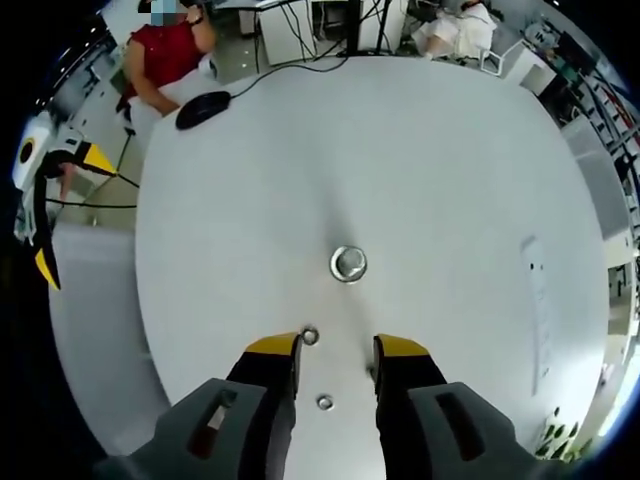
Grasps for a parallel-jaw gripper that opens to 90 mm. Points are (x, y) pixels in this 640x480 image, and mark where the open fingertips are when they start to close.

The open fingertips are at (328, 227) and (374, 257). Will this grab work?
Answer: No

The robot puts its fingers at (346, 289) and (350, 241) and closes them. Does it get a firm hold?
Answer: Yes

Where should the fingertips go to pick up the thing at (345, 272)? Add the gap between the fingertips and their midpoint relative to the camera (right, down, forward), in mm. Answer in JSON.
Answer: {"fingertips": [[326, 247], [370, 280]], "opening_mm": 58, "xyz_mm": [21, 20, 219]}

